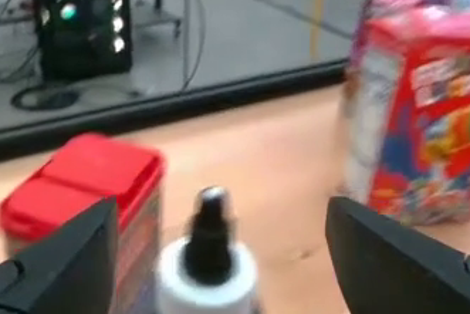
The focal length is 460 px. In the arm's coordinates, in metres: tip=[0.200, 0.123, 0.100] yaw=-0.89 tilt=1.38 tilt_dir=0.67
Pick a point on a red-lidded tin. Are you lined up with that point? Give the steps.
Red-lidded tin: at (91, 174)
Where the gripper would land if lowered vertically: (206, 297)
Gap right in the image ≈ -0.042 m
Gap up in the image ≈ 0.066 m
Image right, in the arm's axes = (cos(yaw), sin(yaw)) = (cos(-0.89), sin(-0.89)) = (0.629, -0.777)
Image up, in the arm's axes = (-sin(yaw), cos(yaw)) = (0.777, 0.629)
Move = gap right × image right + gap up × image up = -0.042 × (0.629, -0.777) + 0.066 × (0.777, 0.629) = (0.025, 0.074) m
Goal = tip + move = (0.200, 0.123) + (0.025, 0.074) = (0.225, 0.197) m
Length of the move = √(0.025² + 0.074²) = 0.078 m
Lined up (within 0.02 m)? 0.078 ≥ 0.02, so no
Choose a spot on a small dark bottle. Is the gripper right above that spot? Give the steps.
Small dark bottle: at (206, 286)
Where the gripper would land if lowered vertically: (206, 297)
Gap right in the image ≈ 0.000 m
Gap up in the image ≈ 0.003 m
Image right, in the arm's axes = (cos(yaw), sin(yaw)) = (cos(-0.89), sin(-0.89)) = (0.629, -0.777)
Image up, in the arm's axes = (-sin(yaw), cos(yaw)) = (0.777, 0.629)
Move = gap right × image right + gap up × image up = 0.000 × (0.629, -0.777) + 0.003 × (0.777, 0.629) = (0.002, 0.002) m
Goal = tip + move = (0.200, 0.123) + (0.002, 0.002) = (0.202, 0.125) m
Length of the move = √(0.002² + 0.002²) = 0.003 m
Lined up (within 0.02 m)? 0.003 < 0.02, so yes
